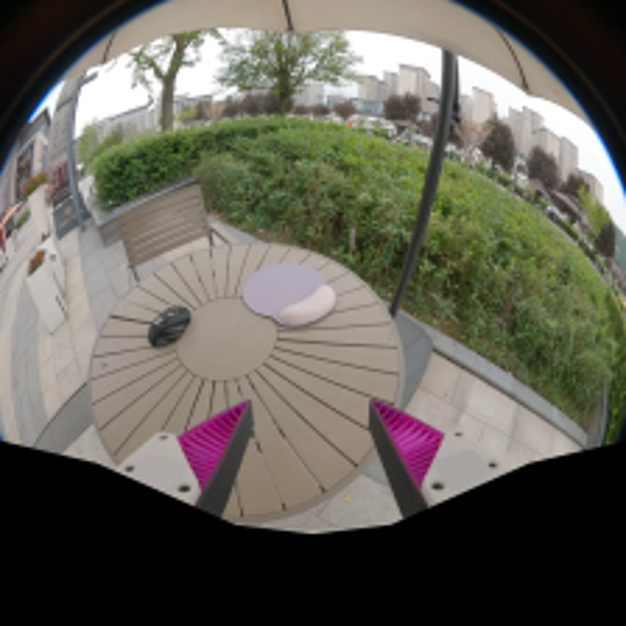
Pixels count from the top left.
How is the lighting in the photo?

The scene is lit by soft daylight under a pale, bright sky.

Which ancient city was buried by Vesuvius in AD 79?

Pompeii

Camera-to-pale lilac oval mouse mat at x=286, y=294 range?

about 0.643 meters

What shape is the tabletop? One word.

Round

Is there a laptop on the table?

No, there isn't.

